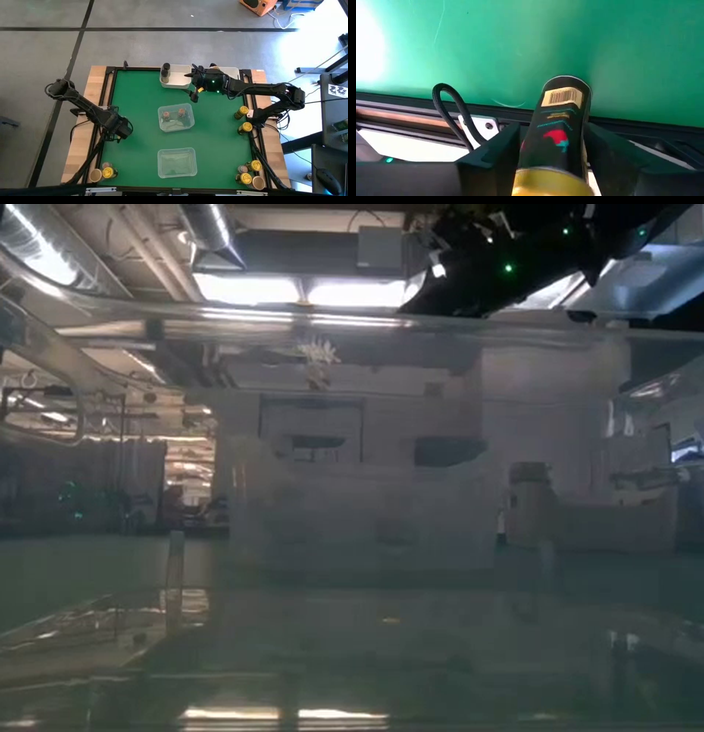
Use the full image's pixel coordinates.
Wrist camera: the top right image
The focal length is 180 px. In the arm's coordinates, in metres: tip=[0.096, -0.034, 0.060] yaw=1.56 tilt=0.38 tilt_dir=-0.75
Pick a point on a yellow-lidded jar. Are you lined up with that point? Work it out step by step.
Yellow-lidded jar: at (558, 135)
Going straight down, the gripper lands at: (559, 86)
Error right in the image ≈ 0.007 m
Error up in the image ≈ -0.005 m
Image right, in the arm's axes = (cos(yaw), sin(yaw)) = (cos(1.56), sin(1.56)) = (0.011, 1.000)
Image up, in the arm's axes = (-sin(yaw), cos(yaw)) = (-1.000, 0.011)
Move = error right · image right + error up · image up = 0.007 · (0.011, 1.000) + (-0.005) · (-1.000, 0.011) = (0.005, 0.007) m
Target = tip + move = (0.096, -0.034) + (0.005, 0.007) = (0.101, -0.027) m
Length of the move = √(0.005² + 0.007²) = 0.009 m
Lined up (within 0.02 m)? 0.009 < 0.02, so yes
